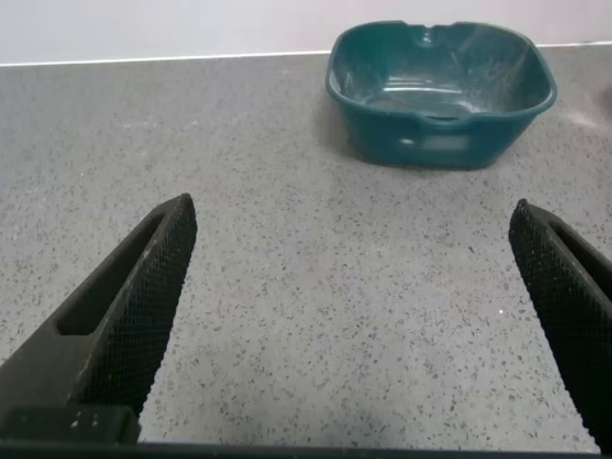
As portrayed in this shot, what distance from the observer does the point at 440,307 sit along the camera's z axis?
0.30 m

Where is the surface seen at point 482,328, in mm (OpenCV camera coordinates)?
(125, 70, 288)

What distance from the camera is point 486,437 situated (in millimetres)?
239

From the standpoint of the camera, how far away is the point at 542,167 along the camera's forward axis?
0.40 meters

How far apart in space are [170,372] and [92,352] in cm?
22.5

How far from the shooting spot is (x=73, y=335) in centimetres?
7.5

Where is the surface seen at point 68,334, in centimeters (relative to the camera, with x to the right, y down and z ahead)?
(-4.4, 2.0, 7.7)

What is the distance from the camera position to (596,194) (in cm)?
37.3

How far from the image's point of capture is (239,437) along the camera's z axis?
9.71 inches

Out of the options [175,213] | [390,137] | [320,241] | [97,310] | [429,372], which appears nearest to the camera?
[97,310]

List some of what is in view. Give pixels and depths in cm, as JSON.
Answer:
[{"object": "tray", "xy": [439, 121], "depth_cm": 35.1}]

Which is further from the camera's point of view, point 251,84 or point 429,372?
point 251,84

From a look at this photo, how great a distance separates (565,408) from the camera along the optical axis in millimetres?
247

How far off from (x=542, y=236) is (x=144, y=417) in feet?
0.82

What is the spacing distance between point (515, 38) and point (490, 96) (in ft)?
0.20

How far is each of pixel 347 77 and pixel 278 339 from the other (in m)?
0.30

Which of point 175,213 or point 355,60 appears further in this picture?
point 355,60

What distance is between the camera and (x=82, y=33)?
22.92 inches
